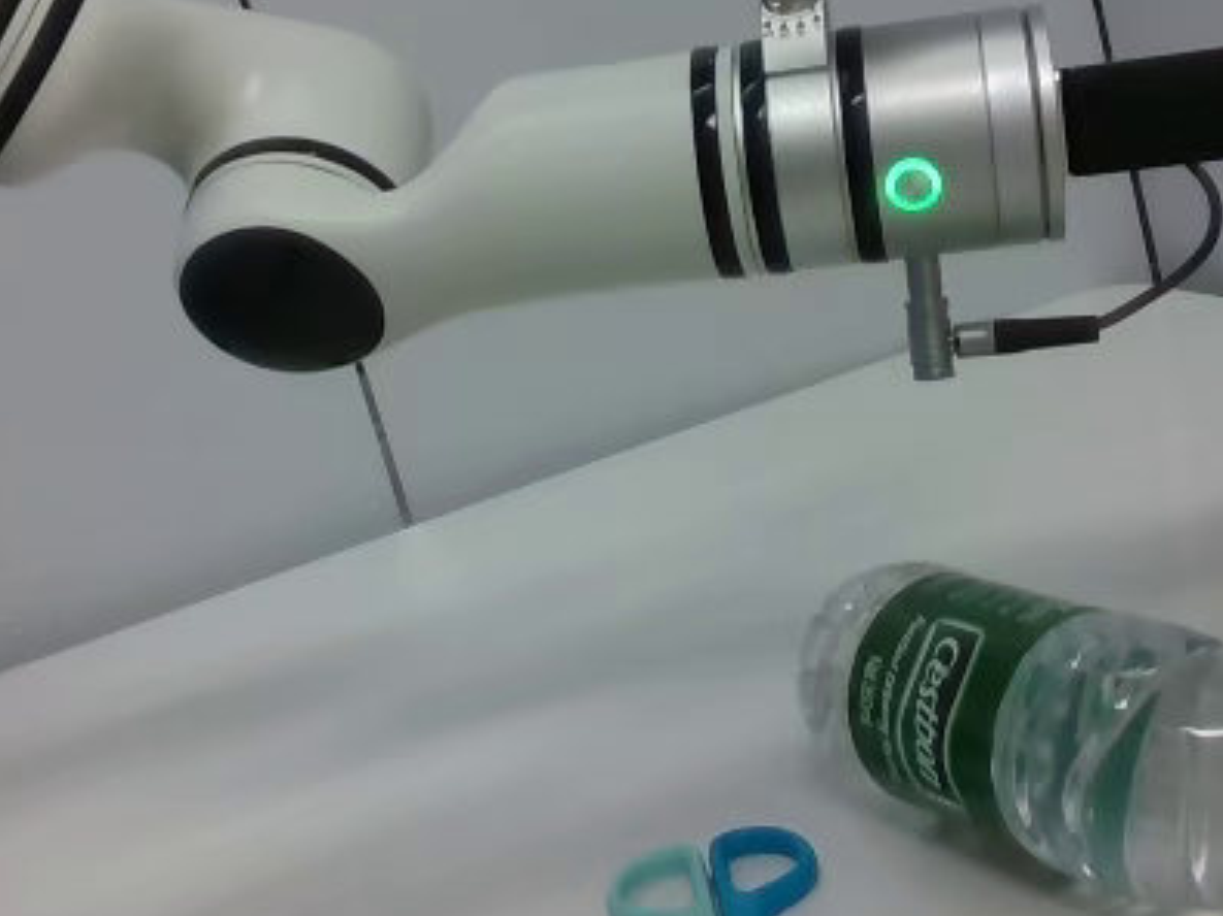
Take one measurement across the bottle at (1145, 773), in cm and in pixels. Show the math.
Actual span ≈ 5.9 cm
Edges: (1096, 884), (1207, 635)
Span in the image = sqrt((1207 - 1096)^2 + (884 - 635)^2) = 273 px
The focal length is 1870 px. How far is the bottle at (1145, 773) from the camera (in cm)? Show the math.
Depth = focal length * actual span / span in the image = 1870 * 5.9 / 273 = 40.4 cm
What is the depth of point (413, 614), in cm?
75.2
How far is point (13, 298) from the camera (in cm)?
83.8
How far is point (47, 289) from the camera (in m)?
0.84
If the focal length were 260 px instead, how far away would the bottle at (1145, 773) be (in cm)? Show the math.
Depth = focal length * actual span / span in the image = 260 * 5.9 / 273 = 5.6 cm
